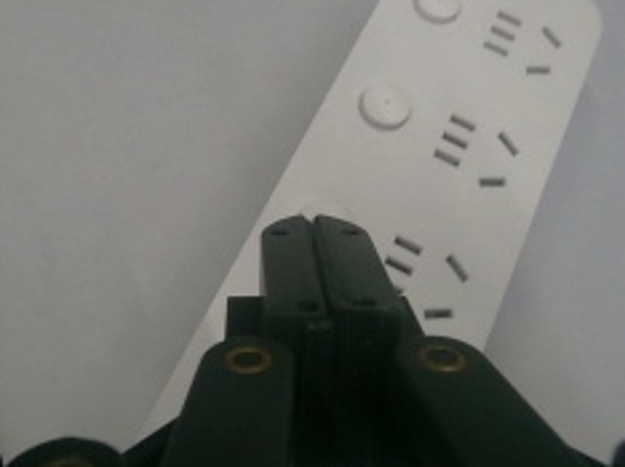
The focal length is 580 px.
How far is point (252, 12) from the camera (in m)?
0.215
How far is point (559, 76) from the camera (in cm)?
17.7
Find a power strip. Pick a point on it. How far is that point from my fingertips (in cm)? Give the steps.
Where the fingertips would meet: at (293, 260), depth ≈ 11.2 cm
Power strip: at (423, 158), depth ≈ 16.5 cm
Ahead = object depth - fingertip depth = 16.5 - 11.2 = 5.3 cm
Right of the fingertips ≈ 4.1 cm
Down from the fingertips ≈ -2.6 cm
Distance = sqrt(ahead^2 + right^2 + down^2) = sqrt(5.3^2 + 4.1^2 + (-2.6)^2) = 7.2 cm
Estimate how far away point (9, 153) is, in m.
0.189
